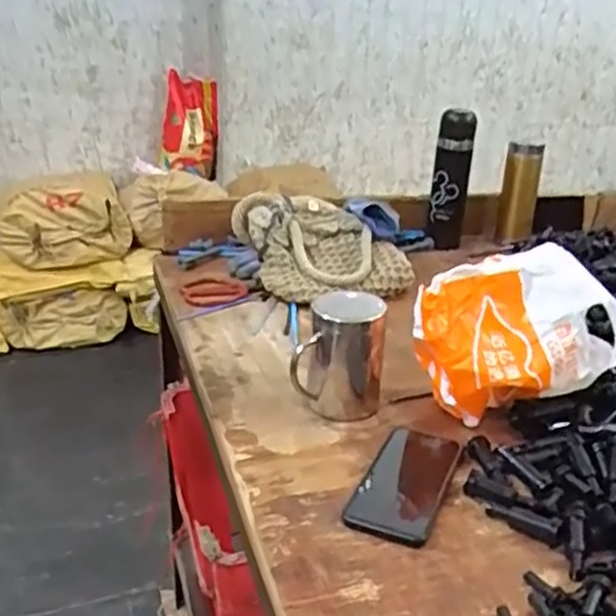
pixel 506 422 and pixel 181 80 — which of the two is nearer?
pixel 506 422

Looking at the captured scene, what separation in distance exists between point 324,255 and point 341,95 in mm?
1758

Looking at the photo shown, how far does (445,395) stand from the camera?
75.2cm

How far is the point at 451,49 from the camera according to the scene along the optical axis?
8.658 ft

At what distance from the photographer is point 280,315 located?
994mm

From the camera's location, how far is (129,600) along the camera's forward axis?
1.42 m

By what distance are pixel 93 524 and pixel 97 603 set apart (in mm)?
274

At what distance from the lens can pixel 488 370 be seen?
69.1 cm

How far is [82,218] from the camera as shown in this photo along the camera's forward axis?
7.344 feet

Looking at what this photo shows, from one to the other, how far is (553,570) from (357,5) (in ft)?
7.77

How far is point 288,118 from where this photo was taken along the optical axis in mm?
2584

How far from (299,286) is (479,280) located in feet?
1.17

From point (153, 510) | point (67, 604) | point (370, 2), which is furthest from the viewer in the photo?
point (370, 2)

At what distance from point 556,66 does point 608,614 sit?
8.275 feet

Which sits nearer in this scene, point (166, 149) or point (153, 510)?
point (153, 510)

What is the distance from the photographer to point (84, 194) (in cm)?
219.4

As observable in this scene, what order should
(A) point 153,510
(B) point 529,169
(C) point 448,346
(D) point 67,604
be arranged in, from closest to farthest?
(C) point 448,346 < (B) point 529,169 < (D) point 67,604 < (A) point 153,510

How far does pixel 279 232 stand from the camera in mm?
1074

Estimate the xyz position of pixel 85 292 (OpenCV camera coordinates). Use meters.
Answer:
(-0.698, -0.046, 2.329)

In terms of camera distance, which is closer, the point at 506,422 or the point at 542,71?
the point at 506,422

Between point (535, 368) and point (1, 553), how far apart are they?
1349mm

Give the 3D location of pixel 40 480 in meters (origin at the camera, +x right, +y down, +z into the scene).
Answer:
(-0.646, 0.418, 1.770)

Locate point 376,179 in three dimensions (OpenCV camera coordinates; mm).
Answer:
(253, -472, 2715)
